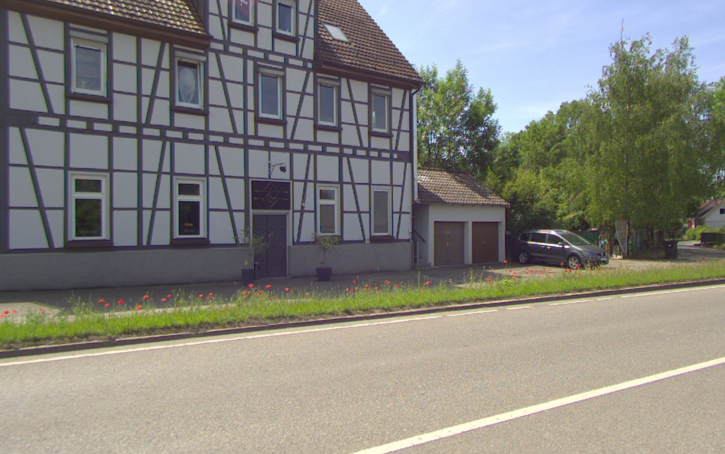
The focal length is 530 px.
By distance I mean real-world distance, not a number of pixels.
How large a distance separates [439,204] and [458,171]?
5.43 meters

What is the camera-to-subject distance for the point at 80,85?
51.7 feet

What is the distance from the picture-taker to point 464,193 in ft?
89.0

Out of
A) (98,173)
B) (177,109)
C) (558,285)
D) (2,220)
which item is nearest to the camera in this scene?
(558,285)

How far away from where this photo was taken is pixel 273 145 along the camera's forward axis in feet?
65.2

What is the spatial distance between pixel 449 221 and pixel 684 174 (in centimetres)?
1536

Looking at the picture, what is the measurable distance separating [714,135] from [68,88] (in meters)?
34.3

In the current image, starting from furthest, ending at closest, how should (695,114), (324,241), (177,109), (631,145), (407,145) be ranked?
(695,114), (631,145), (407,145), (324,241), (177,109)

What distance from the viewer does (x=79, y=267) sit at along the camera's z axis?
1555cm

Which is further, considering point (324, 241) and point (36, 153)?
point (324, 241)

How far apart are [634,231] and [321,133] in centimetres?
2286

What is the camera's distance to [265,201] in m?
19.6

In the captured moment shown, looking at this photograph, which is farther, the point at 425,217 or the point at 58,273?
the point at 425,217

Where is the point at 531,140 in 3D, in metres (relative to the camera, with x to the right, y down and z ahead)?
(21.12, -10.39, 66.82)

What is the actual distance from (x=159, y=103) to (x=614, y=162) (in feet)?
85.1

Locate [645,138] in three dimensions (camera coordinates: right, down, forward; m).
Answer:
(16.24, -4.89, 30.87)

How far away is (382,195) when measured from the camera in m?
23.3

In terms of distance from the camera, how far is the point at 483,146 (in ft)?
108

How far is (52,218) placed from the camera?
15.2 metres

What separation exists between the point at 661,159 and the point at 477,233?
41.8 ft

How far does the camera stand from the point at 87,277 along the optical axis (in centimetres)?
1570

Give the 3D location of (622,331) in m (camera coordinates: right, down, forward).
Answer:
(3.57, 1.39, 7.39)
